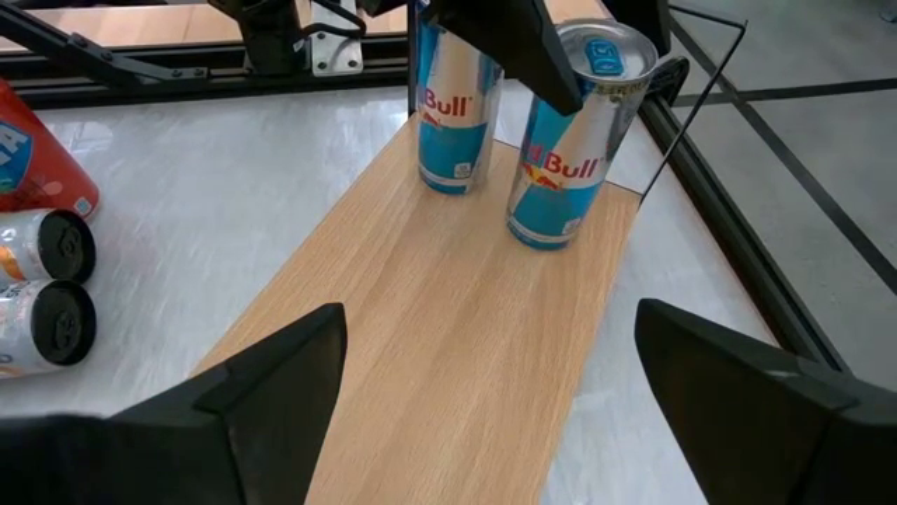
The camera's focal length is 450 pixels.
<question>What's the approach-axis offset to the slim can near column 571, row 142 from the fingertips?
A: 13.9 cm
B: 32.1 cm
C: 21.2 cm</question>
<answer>A</answer>
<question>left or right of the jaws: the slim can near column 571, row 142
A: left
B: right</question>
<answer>B</answer>
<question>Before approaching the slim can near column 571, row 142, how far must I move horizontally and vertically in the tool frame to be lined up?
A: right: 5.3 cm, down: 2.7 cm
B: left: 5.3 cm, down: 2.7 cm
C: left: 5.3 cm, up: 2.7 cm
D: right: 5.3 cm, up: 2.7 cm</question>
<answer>D</answer>
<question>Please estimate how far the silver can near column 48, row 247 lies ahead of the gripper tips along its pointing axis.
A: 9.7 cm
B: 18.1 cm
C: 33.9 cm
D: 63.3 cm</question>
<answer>B</answer>
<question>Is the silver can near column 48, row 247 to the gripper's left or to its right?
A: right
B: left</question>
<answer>B</answer>
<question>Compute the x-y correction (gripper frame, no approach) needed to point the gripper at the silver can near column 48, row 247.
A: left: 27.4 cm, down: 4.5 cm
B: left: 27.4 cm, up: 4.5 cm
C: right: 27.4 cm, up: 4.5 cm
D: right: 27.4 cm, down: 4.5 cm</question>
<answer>A</answer>
